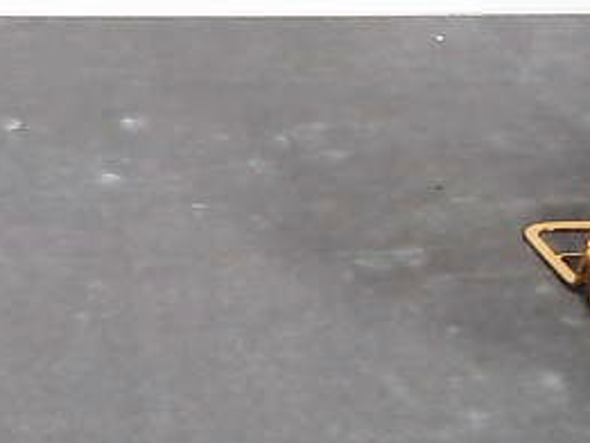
For pixel 109,333 and pixel 498,109, which is farther from the camera?
A: pixel 109,333
B: pixel 498,109
B
Could you estimate how far pixel 464,28 is from the camera?
A: 74.5 centimeters
B: 25.2 centimeters
C: 36.2 centimeters
D: 51.9 centimeters
A
In this picture, how far from the camera is pixel 64,349?
A: 35.9 centimeters
B: 25.7 centimeters
A
Pixel 233,430 — depth?
A: 32.9 centimeters
B: 21.8 centimeters
A
Find the depth of pixel 487,403.
A: 35.8 centimeters
B: 21.1 centimeters
A
What's the depth to pixel 46,163?
A: 81.8 centimeters
B: 133.8 centimeters
C: 30.5 centimeters
D: 50.0 centimeters
D
How far is pixel 487,403 from pixel 64,349?
A: 20.9 centimeters
B: 14.8 centimeters
B
Straight-line distance, pixel 464,28 to pixel 46,163?
A: 35.4 centimeters
B: 6.7 centimeters
C: 20.3 centimeters
D: 11.6 centimeters
A
